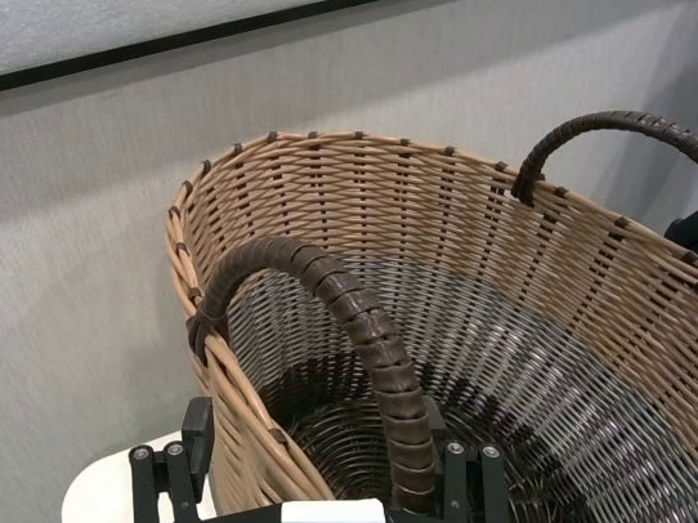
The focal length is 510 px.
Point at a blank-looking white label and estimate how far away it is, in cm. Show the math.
Pixel: (299, 512)
Endpoints: (281, 511), (383, 511)
Size in the image = 383 − 281 = 102 px
Real size ≈ 2.2 cm
Distance = focal length × real size ÷ size in the image = 510 × 2.2 ÷ 102 = 11.0 cm
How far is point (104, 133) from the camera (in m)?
0.454
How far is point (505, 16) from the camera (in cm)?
64.7
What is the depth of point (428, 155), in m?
0.413
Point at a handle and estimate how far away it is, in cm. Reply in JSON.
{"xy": [353, 304], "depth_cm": 13.3}
